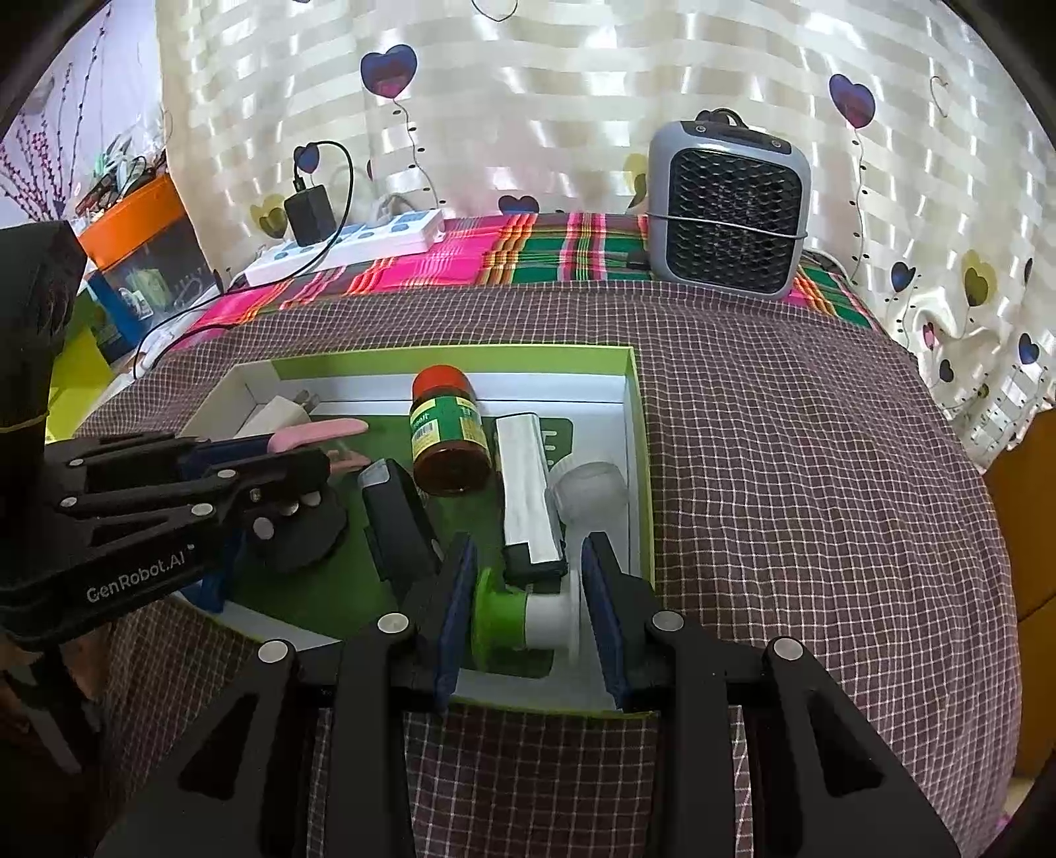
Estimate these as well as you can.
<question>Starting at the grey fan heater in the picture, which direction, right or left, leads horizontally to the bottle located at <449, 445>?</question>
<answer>left</answer>
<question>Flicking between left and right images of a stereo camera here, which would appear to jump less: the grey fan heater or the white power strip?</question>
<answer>the white power strip</answer>
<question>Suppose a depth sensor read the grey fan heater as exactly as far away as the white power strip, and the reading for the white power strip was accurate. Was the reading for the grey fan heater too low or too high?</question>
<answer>too high</answer>
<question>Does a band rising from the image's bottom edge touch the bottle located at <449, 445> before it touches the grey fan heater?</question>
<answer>yes</answer>
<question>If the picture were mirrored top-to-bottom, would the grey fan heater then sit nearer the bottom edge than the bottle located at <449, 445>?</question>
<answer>yes</answer>
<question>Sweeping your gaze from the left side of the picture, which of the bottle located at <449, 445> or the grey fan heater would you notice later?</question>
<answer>the grey fan heater</answer>
